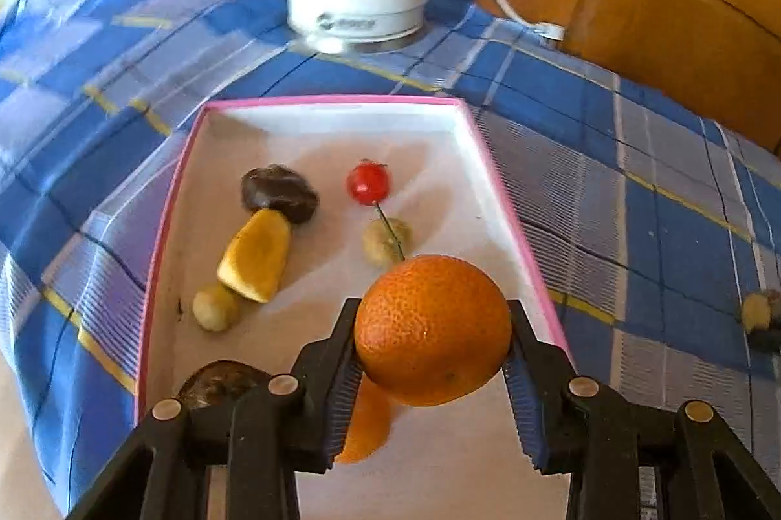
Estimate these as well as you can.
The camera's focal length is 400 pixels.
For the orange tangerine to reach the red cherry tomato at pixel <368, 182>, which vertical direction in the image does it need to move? up
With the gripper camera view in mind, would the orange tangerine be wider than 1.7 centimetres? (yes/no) Yes
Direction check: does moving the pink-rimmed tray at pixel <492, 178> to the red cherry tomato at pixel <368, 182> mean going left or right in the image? left
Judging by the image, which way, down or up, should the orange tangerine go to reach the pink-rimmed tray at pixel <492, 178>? up
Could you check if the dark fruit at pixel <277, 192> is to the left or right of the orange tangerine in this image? left
